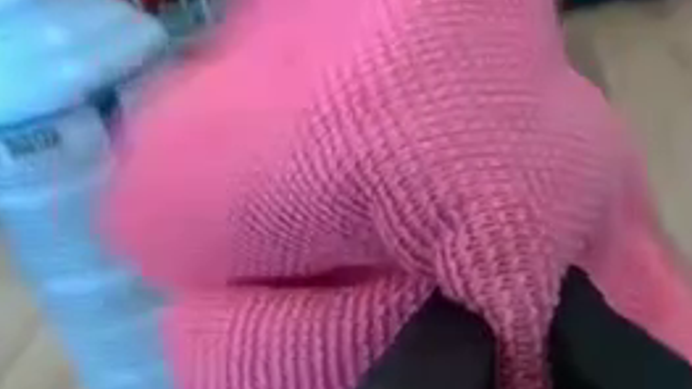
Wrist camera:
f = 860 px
[INFO] less depth (the point at [306, 98] vs the point at [540, 361]): point at [540, 361]
[INFO] less depth (the point at [682, 245] vs the point at [519, 264]): point at [519, 264]
[INFO] distance between the point at [682, 245] and the point at [519, 264] (m): 0.297
[INFO] depth at the point at [417, 227] (m): 0.095
[INFO] depth reading for the point at [559, 174] (m): 0.098
